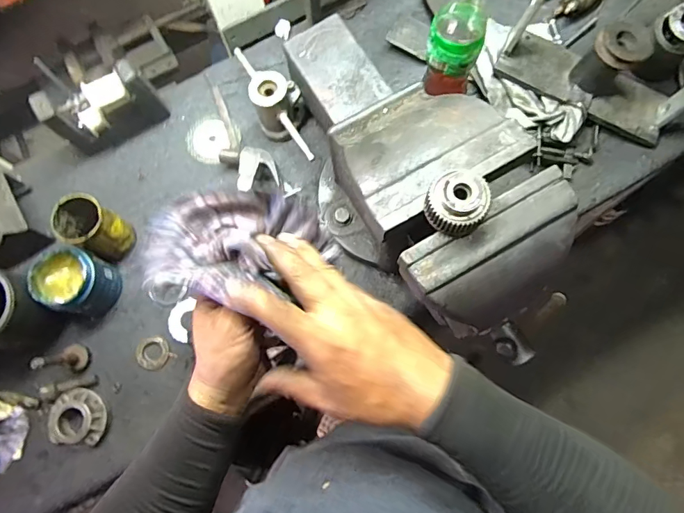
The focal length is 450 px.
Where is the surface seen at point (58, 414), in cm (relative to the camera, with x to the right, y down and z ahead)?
(-43.6, 24.3, 68.9)

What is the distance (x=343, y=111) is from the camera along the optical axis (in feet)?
2.138

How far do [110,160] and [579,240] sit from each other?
57.02 inches

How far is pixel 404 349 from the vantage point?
0.334m

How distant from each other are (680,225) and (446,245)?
138.0cm

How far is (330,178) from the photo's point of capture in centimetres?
75.3

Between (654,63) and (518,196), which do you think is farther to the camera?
(654,63)

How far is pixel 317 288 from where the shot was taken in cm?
34.4

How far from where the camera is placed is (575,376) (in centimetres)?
144.0

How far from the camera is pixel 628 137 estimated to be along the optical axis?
799 mm

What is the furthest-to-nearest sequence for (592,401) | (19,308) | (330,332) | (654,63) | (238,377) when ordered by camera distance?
1. (592,401)
2. (654,63)
3. (19,308)
4. (238,377)
5. (330,332)

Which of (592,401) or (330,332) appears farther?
(592,401)

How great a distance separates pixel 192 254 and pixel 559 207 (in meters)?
0.374

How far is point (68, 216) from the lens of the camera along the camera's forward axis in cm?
69.7

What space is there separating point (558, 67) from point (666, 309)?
1124 mm

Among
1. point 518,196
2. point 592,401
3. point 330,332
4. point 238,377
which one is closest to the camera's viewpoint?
point 330,332

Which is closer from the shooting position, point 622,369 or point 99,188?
point 99,188

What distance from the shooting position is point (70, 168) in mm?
790

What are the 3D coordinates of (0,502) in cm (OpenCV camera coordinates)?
(-52.1, 37.5, 68.3)

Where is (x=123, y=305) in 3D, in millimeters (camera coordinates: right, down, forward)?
(-367, 82, 752)

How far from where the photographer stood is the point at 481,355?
1238 mm

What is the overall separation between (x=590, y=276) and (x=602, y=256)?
7.8cm

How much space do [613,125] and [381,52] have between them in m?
0.436
